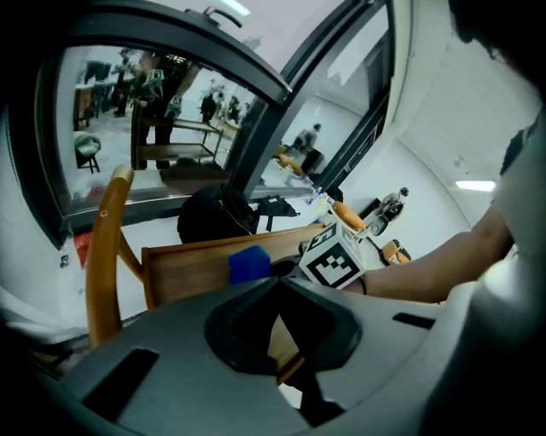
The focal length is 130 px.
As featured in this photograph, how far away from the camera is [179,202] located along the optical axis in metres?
0.537

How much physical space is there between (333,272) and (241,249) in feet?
0.685

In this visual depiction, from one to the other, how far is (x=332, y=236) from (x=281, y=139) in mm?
584

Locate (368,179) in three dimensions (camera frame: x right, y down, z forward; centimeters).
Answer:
(210.6, -85.0, 250.3)

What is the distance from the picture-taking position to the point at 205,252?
236 millimetres

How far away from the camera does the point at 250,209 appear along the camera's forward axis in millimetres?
787

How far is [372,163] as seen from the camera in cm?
230.1

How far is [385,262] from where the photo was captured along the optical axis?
270.9cm

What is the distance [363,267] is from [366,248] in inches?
135.72

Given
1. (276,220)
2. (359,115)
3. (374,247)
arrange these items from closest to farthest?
(276,220) → (359,115) → (374,247)

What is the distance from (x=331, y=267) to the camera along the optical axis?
0.490 feet

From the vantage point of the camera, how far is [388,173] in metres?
2.325

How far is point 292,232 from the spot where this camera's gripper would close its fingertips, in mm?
328

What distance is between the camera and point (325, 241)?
159 mm

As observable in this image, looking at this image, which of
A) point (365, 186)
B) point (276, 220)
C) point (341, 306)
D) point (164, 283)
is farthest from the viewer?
point (365, 186)

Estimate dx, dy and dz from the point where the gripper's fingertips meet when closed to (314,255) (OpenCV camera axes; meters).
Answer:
(0.041, -0.003, 0.046)

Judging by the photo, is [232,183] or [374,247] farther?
[374,247]

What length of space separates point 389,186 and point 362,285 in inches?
139.30

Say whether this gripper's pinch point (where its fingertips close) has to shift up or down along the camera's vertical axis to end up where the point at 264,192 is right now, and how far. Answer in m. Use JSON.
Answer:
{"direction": "up", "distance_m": 0.251}

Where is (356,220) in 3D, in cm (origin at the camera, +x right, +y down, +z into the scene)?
(113.5, 6.3, 165.9)

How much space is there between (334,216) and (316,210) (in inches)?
16.72

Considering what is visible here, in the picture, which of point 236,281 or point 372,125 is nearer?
point 236,281

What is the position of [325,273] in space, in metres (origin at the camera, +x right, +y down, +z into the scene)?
(0.063, 0.073, 0.151)

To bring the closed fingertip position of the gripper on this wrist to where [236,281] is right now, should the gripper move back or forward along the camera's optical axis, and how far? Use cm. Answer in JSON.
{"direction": "forward", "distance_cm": 11.1}

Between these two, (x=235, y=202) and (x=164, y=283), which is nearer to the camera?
(x=164, y=283)

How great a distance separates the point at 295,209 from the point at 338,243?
3.810ft

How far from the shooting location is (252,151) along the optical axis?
0.611 meters
